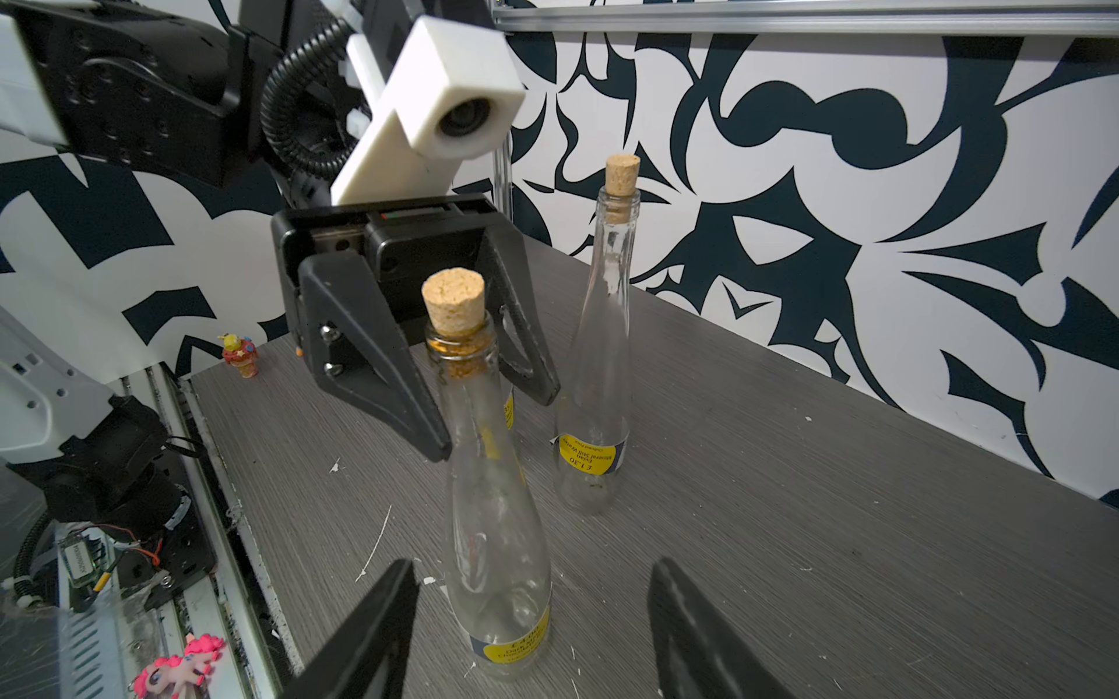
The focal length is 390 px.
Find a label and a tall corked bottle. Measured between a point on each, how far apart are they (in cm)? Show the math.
Label: at (596, 459), depth ≈ 35.7 cm
Tall corked bottle: at (592, 403), depth ≈ 32.9 cm
Offset across the image ≈ 5.2 cm
Depth offset = 35.7 − 32.9 = 2.8 cm
Total distance = √(offset across the image² + depth offset²) = √(5.2² + 2.8²) = 5.9 cm
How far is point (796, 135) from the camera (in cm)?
52.3
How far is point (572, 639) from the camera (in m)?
0.34
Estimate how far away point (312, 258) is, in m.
0.14
